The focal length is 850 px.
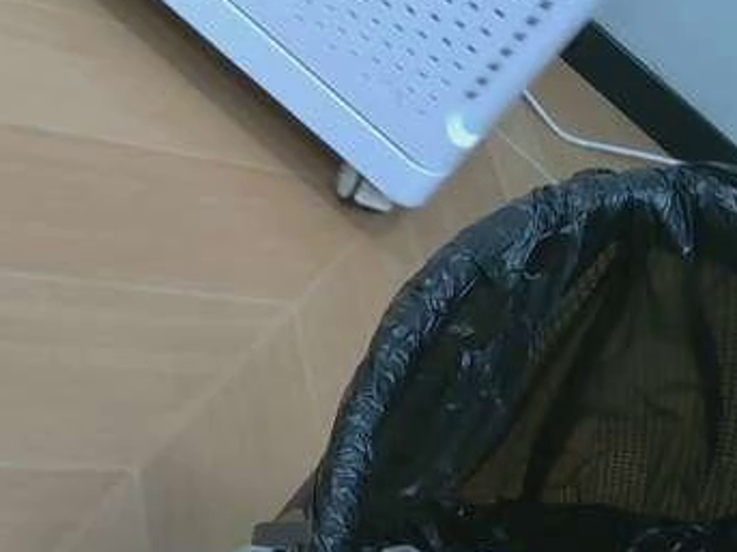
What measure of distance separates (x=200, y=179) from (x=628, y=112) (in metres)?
0.641

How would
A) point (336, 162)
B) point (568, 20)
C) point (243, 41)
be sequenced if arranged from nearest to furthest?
point (568, 20) < point (243, 41) < point (336, 162)

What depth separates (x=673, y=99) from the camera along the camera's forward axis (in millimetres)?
1097

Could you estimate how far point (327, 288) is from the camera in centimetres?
69.8

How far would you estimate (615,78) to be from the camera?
3.656 ft

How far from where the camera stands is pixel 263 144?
758 millimetres

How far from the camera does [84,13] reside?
2.424 ft

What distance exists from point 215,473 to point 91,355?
11.6 cm

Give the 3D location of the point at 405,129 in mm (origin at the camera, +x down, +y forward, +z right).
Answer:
(-112, 665, 26)

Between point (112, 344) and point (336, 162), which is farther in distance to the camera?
point (336, 162)

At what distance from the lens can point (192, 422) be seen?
563 mm

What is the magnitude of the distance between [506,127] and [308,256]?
36.9cm

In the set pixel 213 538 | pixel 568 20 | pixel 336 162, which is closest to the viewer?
pixel 213 538

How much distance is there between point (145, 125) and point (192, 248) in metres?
0.125

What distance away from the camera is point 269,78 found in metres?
0.695

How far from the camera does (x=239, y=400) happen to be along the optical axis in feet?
1.944

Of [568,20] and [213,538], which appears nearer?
[213,538]

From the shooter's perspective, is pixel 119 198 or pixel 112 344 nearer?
pixel 112 344

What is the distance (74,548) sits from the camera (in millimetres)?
472

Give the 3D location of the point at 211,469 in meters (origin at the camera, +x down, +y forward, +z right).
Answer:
(0.129, 0.551, -0.105)

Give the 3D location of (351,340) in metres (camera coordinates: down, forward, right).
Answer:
(0.051, 0.679, -0.015)

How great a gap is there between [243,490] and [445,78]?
326 mm

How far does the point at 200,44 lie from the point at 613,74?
1.843 feet
